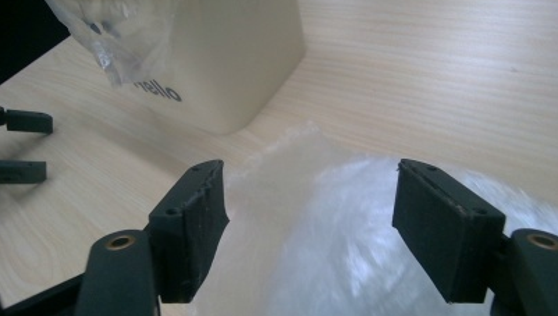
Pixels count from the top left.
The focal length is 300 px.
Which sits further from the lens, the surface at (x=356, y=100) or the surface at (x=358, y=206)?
the surface at (x=356, y=100)
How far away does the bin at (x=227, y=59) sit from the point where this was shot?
22.2 cm
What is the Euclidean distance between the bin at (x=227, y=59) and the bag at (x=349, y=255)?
15.9 cm
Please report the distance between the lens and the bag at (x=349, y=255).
17.9 cm
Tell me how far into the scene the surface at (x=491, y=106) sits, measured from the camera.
21.2 cm
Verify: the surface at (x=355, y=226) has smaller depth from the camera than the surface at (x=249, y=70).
yep
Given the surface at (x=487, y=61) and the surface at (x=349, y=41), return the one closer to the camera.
the surface at (x=487, y=61)
